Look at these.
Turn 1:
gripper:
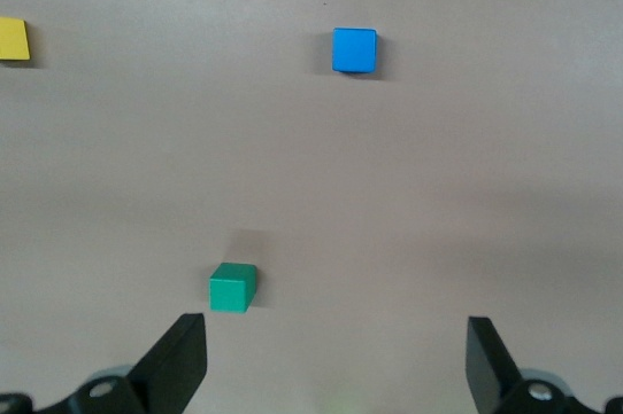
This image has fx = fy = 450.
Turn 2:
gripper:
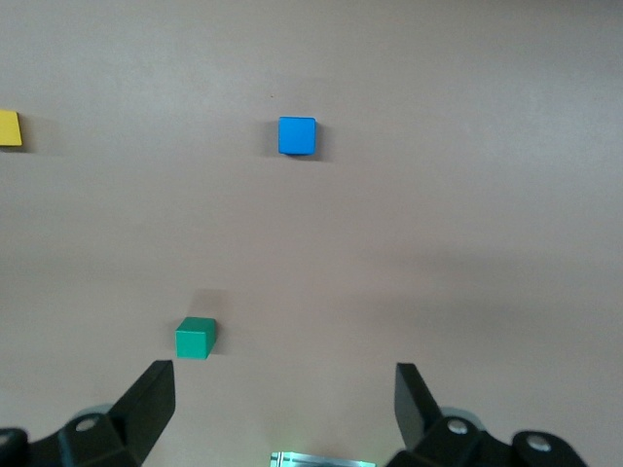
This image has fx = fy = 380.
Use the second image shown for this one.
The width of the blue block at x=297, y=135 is 5.4cm.
